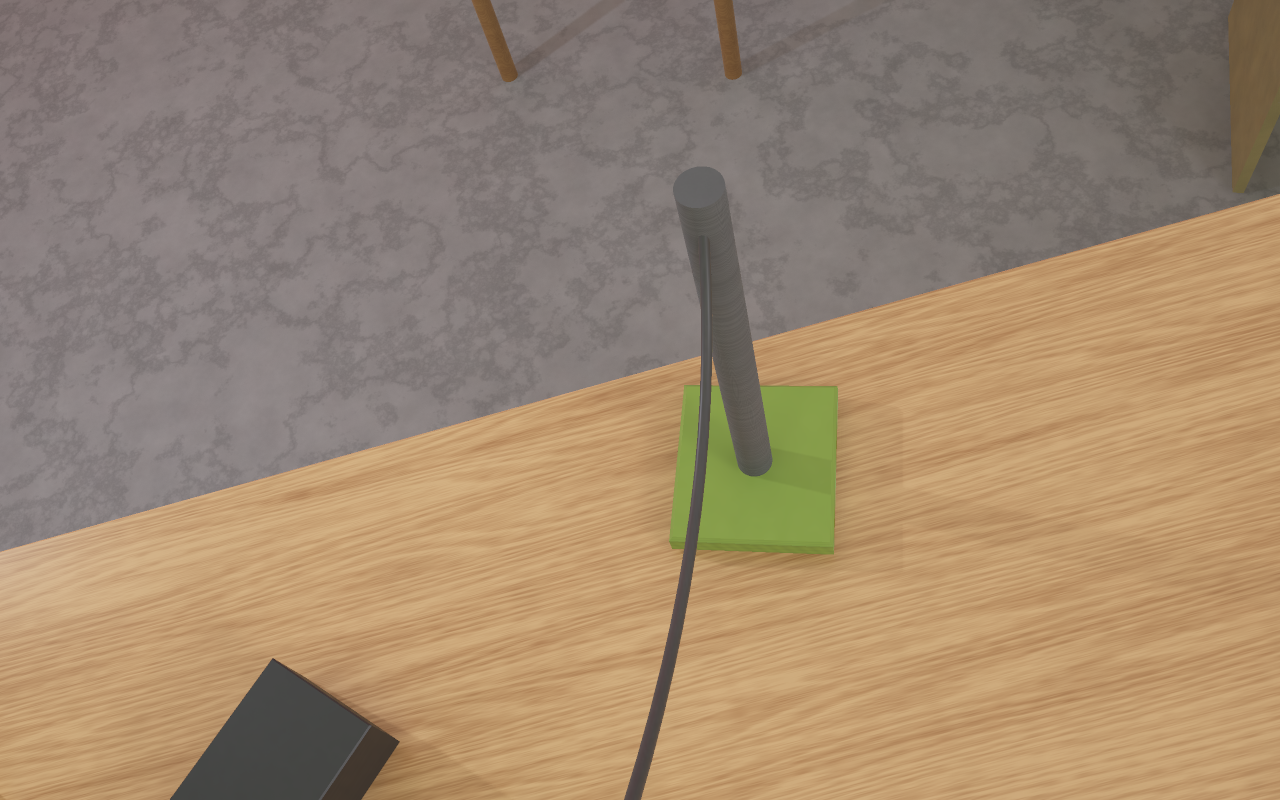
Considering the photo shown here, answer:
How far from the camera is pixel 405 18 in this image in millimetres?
2005

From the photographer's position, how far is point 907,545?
22.92 inches

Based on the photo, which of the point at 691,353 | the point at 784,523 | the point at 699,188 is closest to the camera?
the point at 699,188

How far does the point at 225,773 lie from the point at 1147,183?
1455 millimetres

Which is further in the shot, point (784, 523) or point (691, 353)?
point (691, 353)

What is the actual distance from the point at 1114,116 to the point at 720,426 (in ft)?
4.198

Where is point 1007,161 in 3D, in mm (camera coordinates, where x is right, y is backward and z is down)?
(534, -1631, -346)

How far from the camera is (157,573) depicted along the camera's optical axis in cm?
65.3

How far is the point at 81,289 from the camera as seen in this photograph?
183.3cm

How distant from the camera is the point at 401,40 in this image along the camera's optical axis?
198.0 centimetres

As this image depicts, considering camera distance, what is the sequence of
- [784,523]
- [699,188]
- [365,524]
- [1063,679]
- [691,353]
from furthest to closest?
[691,353] > [365,524] > [784,523] > [1063,679] > [699,188]

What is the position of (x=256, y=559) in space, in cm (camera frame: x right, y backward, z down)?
(-22.1, -64.6, 9.2)

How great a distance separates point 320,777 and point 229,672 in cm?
11.0

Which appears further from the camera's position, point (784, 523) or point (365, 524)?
point (365, 524)

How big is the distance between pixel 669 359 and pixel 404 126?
2.186 feet

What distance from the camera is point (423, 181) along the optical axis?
1.813 metres

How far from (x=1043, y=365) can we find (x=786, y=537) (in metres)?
0.175

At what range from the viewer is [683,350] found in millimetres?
1576

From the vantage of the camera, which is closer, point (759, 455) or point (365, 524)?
point (759, 455)

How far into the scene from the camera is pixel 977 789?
20.52 inches

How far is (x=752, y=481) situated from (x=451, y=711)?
19.8 centimetres

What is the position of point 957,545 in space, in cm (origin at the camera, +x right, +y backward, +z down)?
(16.3, -57.7, 7.5)

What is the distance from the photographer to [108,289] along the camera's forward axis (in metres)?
1.822
